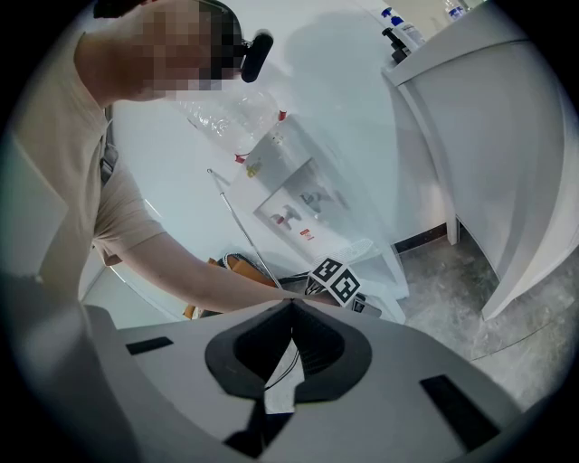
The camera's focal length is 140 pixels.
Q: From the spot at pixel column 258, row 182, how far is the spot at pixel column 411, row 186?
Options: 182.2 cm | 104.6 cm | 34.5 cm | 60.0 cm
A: 60.0 cm
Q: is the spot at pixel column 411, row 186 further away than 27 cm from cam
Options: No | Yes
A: Yes
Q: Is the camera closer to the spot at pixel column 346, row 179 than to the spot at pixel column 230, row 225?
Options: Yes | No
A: Yes
